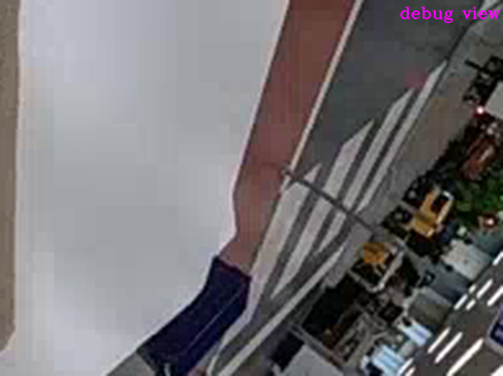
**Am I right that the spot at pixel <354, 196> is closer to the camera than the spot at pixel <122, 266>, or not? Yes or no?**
no

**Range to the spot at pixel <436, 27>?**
I'd say 5.13 metres.

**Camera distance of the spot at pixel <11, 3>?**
About 0.28 metres.

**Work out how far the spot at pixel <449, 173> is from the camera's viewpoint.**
I'd say 9.92 metres.

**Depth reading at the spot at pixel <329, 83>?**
The spot at pixel <329, 83> sits about 3.60 metres away.

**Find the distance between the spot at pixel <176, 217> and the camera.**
I'd say 0.69 metres.

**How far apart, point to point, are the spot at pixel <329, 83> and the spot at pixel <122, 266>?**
Around 3.11 metres, point to point.

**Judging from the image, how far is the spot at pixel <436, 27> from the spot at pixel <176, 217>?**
4.98 metres or so.

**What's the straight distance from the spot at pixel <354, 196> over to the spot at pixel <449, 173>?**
Somewhere around 4.12 metres.

